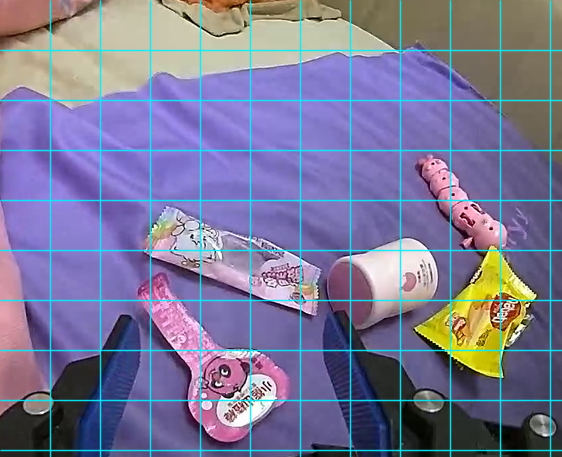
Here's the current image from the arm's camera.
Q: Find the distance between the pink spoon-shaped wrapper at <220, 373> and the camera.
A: 19.7 cm.
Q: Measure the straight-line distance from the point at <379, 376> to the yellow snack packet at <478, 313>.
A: 25.0 cm.
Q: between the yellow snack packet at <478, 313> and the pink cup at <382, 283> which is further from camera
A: The yellow snack packet.
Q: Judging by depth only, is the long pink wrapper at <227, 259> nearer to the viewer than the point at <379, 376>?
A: No.
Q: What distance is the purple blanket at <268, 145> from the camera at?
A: 37.9 cm.
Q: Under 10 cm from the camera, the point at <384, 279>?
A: No.
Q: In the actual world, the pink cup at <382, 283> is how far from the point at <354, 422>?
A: 17.6 cm.
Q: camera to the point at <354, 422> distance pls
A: 8.8 cm.
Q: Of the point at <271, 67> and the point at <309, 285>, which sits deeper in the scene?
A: The point at <271, 67>.
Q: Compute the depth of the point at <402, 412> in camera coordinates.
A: 7.6 cm.
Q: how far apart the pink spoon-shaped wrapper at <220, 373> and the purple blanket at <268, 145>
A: 23.6 cm.
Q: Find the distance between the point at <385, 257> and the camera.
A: 27.2 cm.
